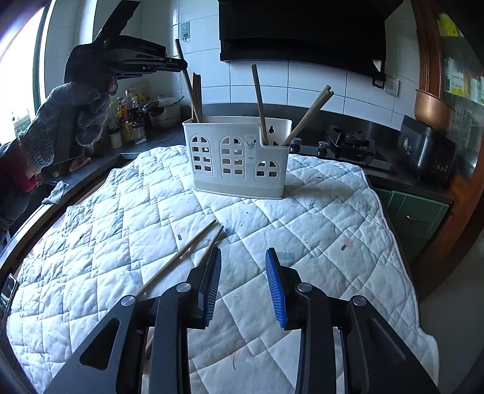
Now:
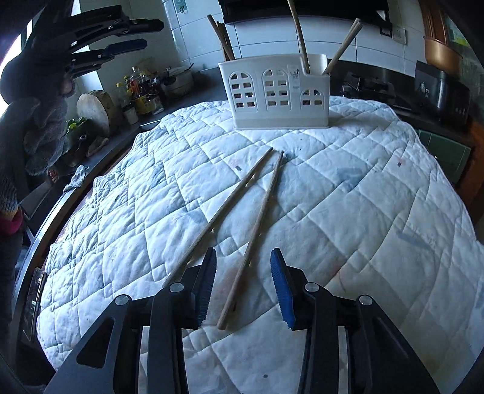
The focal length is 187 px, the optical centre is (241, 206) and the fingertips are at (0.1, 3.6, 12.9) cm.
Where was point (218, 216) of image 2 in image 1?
[151, 282]
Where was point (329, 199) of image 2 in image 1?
[248, 285]
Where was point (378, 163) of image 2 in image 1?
[318, 246]
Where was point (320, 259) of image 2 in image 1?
[220, 339]
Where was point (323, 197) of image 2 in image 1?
[244, 281]
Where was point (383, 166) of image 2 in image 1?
[323, 250]
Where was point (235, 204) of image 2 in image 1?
[167, 274]
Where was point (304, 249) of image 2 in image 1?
[209, 328]
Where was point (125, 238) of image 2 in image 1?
[83, 279]
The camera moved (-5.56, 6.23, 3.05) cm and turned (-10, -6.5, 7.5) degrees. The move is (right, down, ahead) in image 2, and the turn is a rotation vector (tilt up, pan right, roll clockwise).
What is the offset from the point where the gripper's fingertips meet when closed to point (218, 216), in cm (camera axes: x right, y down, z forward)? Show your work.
In image 1: (151, 282)
Lens distortion: too large to triangulate
Depth by eye ≈ 20.2 cm
Right of the camera = (x - centre x) × depth / focal length = (218 - 241) × 20.2 / 187 = -2.5 cm
Down from the camera = (y - centre y) × depth / focal length = (216 - 206) × 20.2 / 187 = 1.1 cm
From the fingertips = (right, down, depth) - fingertips = (-2.5, 1.1, 20.2) - (0.1, 3.6, 12.9) = (-2.6, -2.5, 7.3) cm
If I closed now, would that point be between the fingertips? no
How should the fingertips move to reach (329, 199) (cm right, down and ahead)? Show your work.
In image 1: (248, 285)
Lens distortion: too large to triangulate
Depth by eye ≈ 19.3 cm
Right of the camera ≈ 9.9 cm
Down from the camera ≈ -0.8 cm
From the fingertips = (right, down, depth) - fingertips = (9.9, -0.8, 19.3) - (0.1, 3.6, 12.9) = (9.8, -4.4, 6.4) cm
If I closed now, would that point be between the fingertips? no
